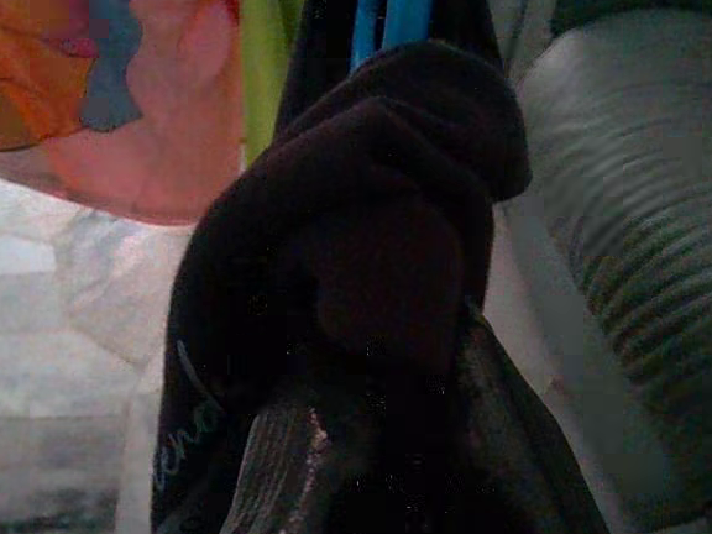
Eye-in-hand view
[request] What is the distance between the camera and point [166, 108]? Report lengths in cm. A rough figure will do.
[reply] 55 cm
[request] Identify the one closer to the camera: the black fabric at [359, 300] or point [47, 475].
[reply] the black fabric at [359, 300]
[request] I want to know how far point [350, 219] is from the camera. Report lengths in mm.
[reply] 63 mm
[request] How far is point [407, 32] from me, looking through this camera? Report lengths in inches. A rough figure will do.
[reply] 4 in
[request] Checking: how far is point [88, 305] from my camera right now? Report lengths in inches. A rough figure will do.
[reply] 32 in
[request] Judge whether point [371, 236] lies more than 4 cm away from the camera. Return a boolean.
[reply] true
